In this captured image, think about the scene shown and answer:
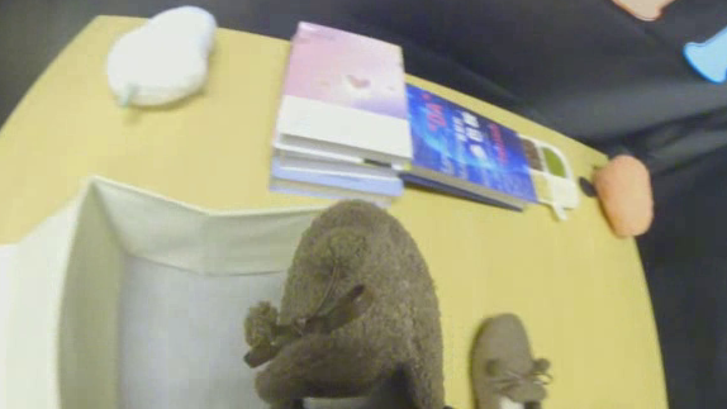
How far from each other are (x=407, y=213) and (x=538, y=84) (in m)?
0.58

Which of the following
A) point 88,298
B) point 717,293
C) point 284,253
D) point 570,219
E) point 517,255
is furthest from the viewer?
point 717,293

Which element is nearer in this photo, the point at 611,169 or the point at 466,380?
the point at 466,380

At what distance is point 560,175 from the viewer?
763 mm

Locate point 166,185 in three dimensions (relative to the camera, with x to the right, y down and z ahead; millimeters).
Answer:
(-235, -33, 456)

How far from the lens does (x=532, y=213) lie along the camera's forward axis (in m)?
0.68

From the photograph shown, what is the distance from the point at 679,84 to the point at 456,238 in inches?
31.64

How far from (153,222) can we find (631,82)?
1.02 metres

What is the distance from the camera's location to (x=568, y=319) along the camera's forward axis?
1.862 feet

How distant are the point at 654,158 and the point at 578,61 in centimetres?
51.3

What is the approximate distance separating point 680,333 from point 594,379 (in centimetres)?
73.3

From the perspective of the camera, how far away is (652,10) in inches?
24.76

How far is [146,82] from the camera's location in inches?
17.99

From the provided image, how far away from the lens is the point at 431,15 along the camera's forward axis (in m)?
0.75

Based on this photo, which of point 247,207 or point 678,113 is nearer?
point 247,207

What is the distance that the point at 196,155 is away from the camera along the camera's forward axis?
1.616 feet

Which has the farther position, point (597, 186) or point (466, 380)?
point (597, 186)

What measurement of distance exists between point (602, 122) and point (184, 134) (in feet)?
3.20

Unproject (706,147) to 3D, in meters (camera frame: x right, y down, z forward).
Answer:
(1.029, -0.256, 0.957)

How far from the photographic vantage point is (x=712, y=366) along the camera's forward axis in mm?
796

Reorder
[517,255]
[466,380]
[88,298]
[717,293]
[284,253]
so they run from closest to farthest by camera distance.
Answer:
[88,298] < [284,253] < [466,380] < [517,255] < [717,293]

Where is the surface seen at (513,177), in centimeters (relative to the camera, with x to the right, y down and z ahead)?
(23.6, -5.3, 63.1)

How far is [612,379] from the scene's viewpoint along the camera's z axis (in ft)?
1.72
